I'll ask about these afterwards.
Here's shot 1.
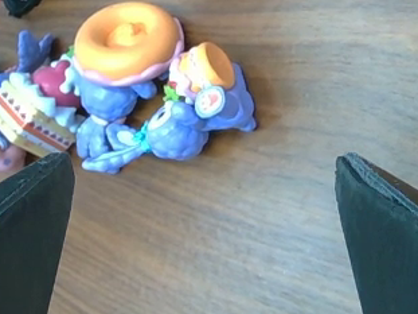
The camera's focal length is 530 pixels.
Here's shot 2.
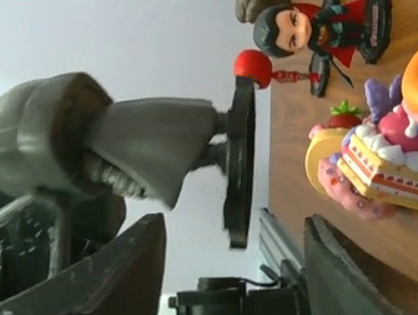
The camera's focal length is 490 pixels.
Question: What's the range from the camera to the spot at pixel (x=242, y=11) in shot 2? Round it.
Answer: 19 in

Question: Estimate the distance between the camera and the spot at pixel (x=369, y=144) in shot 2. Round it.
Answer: 11 in

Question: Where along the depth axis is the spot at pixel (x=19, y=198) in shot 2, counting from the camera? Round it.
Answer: 7 in

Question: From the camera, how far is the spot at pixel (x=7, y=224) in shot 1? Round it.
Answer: 4 in

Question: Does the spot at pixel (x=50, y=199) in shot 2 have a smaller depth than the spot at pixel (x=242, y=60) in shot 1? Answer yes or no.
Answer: yes

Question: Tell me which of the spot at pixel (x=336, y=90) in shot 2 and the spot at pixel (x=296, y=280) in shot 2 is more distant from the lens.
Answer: the spot at pixel (x=296, y=280) in shot 2

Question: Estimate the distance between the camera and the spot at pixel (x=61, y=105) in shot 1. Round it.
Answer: 12 in

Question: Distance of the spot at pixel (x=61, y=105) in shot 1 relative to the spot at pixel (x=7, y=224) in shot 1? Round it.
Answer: 9 in

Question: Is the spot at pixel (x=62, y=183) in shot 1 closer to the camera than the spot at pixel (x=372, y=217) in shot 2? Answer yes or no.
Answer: yes

